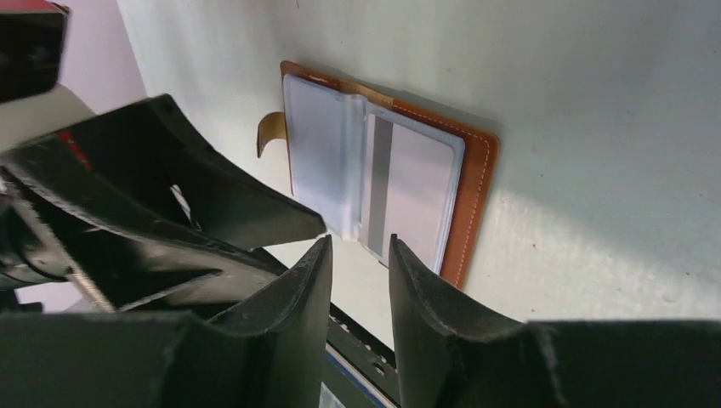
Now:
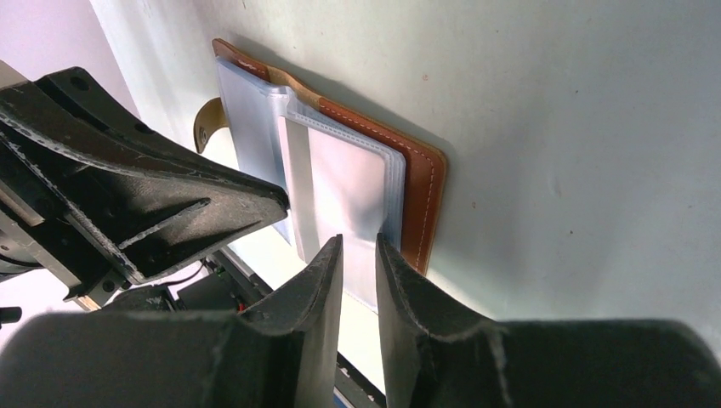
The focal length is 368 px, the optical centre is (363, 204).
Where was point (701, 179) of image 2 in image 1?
[613, 133]
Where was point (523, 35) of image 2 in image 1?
[516, 44]
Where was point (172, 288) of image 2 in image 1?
hidden
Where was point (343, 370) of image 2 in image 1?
[343, 326]
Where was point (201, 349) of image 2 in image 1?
on the gripper
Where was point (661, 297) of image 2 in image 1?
[592, 212]
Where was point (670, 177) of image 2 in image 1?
[597, 132]
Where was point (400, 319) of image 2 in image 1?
on the gripper
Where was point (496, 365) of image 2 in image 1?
on the gripper
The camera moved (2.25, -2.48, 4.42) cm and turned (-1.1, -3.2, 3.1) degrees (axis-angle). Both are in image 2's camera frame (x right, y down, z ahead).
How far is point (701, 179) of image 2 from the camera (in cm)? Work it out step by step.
Match in image 1: (613, 133)
Lens distortion: small
With the camera's turn undone = (613, 133) rotated by (1.1, 3.2, -3.1) degrees = (641, 108)
Parallax in y = 108 - 179 = -71 px
Pixels from centre = 108 - 204 = -96 px
Depth = (focal length × move down - pixels from centre × move ahead) / parallax = (368 × (-2.48) - (-96) × 4.42) / (-71) = (-912.64 - (-424.32)) / (-71) = -488.32 / (-71) = 6.9 cm
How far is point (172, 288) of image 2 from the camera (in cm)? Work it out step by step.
Match in image 1: hidden, so can't triangulate
Estimated depth ≈ 43.2 cm
